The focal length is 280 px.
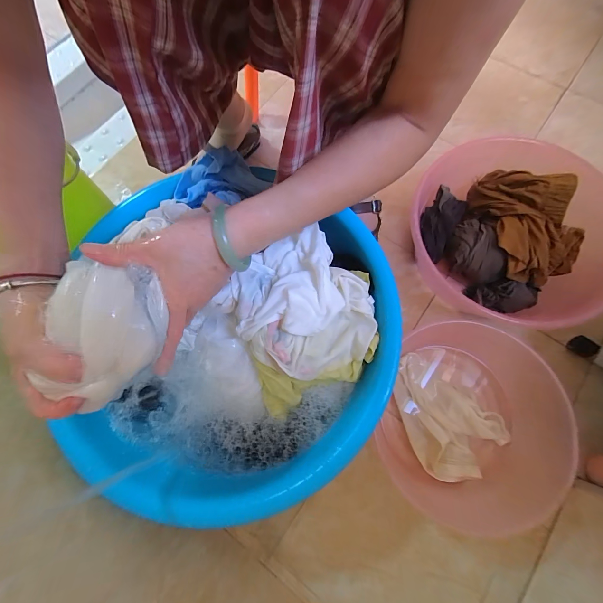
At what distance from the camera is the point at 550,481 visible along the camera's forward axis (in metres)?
0.392

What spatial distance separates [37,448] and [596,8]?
1460mm

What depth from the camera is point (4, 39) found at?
0.237 m

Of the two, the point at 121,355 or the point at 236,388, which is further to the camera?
the point at 236,388

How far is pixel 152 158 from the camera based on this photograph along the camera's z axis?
0.344 meters

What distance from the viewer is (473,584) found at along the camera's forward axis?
0.444 meters

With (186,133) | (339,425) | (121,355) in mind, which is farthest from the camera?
(339,425)

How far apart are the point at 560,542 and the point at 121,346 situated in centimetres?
68.5

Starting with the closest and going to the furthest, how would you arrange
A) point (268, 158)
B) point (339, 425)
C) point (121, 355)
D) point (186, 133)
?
1. point (121, 355)
2. point (186, 133)
3. point (339, 425)
4. point (268, 158)

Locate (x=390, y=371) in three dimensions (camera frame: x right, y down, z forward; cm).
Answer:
(11.7, 9.2, 36.6)

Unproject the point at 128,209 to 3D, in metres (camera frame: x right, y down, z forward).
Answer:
(-0.269, -0.144, 0.434)

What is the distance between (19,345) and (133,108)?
0.250 meters

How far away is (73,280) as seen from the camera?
25.0 cm

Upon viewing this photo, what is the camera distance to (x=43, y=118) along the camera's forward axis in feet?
0.914

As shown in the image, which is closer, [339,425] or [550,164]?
[339,425]

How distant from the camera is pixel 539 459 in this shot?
0.413 metres

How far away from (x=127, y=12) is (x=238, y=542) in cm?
66.9

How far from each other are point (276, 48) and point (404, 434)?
0.567m

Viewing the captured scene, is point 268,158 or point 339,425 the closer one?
point 339,425

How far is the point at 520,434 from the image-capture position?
1.468 feet

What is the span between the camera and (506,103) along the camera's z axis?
666mm

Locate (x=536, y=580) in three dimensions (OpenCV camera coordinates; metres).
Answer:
(0.367, 0.435, 0.434)

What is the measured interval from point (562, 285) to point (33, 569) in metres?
0.803
